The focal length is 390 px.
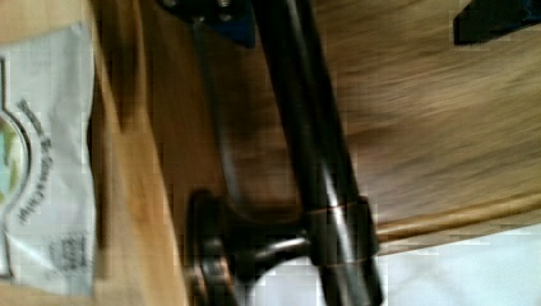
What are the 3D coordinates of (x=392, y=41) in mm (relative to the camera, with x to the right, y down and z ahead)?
(61, -57, 209)

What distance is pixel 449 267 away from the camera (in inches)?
8.48

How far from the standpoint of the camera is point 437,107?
0.206m

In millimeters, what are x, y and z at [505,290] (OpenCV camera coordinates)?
(124, 77, 213)

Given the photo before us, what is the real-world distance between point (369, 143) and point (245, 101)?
7.0 cm

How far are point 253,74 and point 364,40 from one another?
62mm

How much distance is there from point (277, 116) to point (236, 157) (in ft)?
0.103

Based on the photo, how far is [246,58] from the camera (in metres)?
0.216

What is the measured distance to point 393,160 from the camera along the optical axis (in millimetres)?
207

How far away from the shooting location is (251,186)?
213 mm

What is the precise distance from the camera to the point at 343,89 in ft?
0.690

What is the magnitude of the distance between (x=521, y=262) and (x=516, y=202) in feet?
0.123

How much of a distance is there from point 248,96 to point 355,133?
0.201 feet

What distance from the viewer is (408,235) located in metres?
0.205

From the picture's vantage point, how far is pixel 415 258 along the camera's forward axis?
217 millimetres

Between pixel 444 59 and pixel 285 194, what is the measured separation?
0.110 meters

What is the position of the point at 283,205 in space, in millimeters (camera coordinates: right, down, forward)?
(4, 31, 211)

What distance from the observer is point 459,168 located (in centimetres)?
20.4
